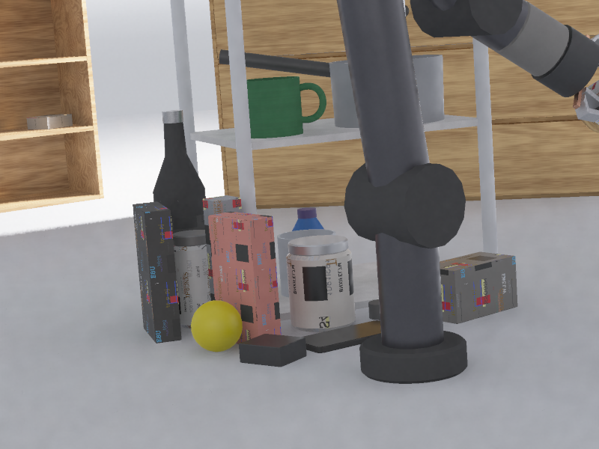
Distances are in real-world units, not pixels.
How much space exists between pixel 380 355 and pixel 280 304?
1.422ft

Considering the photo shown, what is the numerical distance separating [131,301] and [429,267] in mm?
705

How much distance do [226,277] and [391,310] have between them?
0.999 feet

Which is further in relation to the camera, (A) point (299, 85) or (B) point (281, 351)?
(A) point (299, 85)

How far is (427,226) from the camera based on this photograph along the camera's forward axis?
1.522m

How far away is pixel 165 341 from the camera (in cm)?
182.6

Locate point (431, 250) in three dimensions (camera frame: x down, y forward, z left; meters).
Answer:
(0.030, 1.551, -0.152)

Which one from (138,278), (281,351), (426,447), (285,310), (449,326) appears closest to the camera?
(426,447)

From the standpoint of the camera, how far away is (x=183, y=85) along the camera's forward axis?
2.086 metres

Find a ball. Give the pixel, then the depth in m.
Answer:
[216, 325], 1.719 m

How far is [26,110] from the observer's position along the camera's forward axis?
3.505 m

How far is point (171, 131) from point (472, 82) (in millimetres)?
1107

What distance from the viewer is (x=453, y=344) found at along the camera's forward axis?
156.4 centimetres

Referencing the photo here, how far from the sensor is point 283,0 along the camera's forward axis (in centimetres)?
293.7

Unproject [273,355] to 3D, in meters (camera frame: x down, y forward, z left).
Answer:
(0.161, 1.657, 0.032)

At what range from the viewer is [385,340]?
62.11 inches

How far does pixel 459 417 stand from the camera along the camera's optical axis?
140.1 centimetres

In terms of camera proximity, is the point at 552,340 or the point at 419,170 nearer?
the point at 419,170
